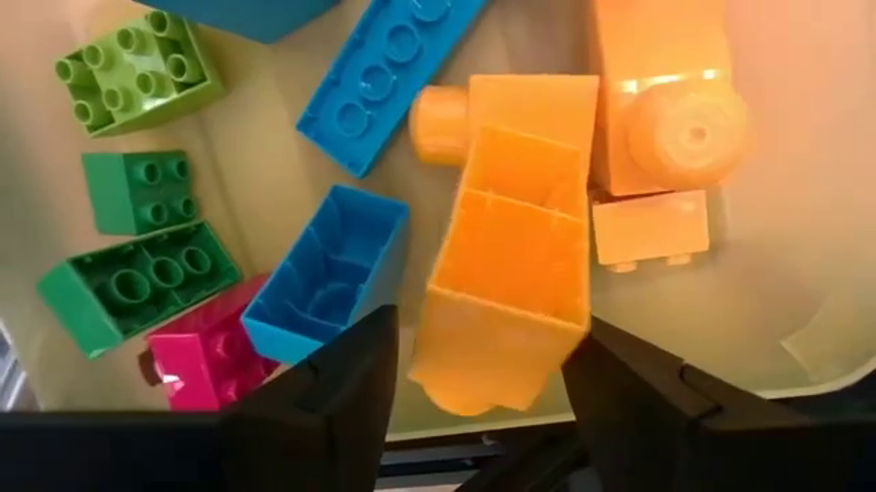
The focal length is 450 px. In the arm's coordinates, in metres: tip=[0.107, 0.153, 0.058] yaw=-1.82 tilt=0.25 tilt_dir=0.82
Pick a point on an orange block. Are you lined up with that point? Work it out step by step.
Orange block: at (508, 274)
Going straight down, the gripper lands at: (482, 324)
Gap right in the image ≈ 0.006 m
Gap up in the image ≈ 0.015 m
Image right, in the arm's axes = (cos(yaw), sin(yaw)) = (cos(-1.82), sin(-1.82)) = (-0.247, -0.969)
Image up, in the arm's axes = (-sin(yaw), cos(yaw)) = (0.969, -0.247)
Move = gap right × image right + gap up × image up = 0.006 × (-0.247, -0.969) + 0.015 × (0.969, -0.247) = (0.013, -0.010) m
Goal = tip + move = (0.107, 0.153) + (0.013, -0.010) = (0.120, 0.143) m
Distance to move = √(0.013² + (-0.010)²) = 0.016 m
Lined up (within 0.02 m)? 0.016 < 0.02, so yes
